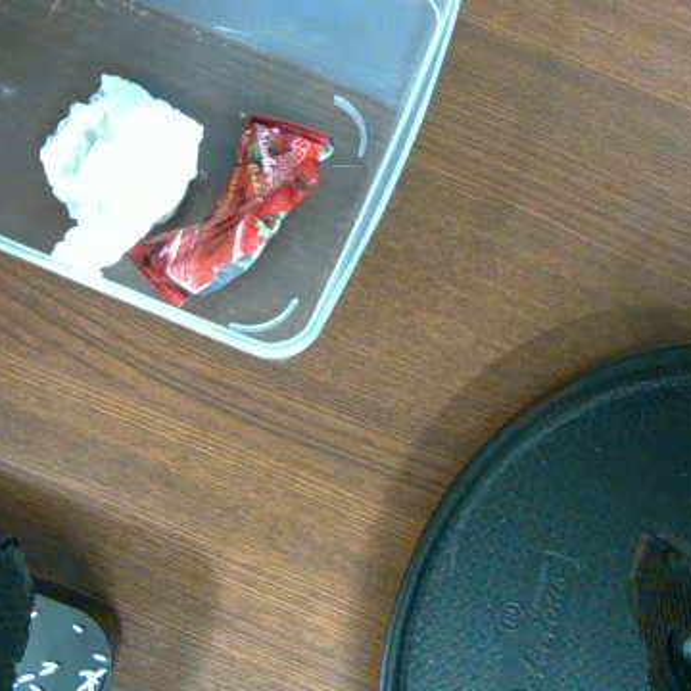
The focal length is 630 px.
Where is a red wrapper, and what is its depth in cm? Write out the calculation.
Position in the image: (190, 260)
Opposite edges: (159, 292), (308, 129)
Size in pixels = √((308 − 159)² + (292 − 129)²) = 221 px
Physical size ≈ 11.2 cm
Depth = focal length × physical size / size in pixels = 630 × 11.2 / 221 = 31.9 cm
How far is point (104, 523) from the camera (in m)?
0.308
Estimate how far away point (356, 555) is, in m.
0.312
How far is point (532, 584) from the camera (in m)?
0.308
